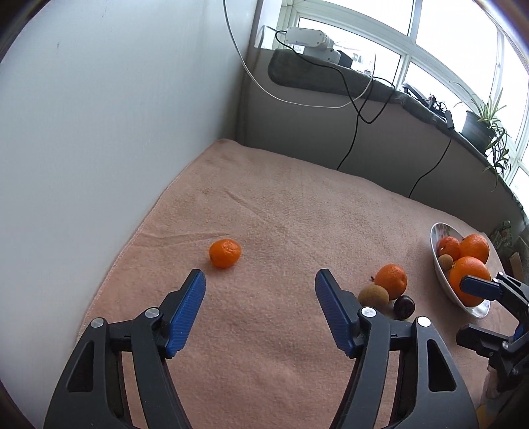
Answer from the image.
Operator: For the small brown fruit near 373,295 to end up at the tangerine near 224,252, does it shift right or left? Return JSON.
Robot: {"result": "left"}
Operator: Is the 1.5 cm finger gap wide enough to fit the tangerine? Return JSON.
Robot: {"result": false}
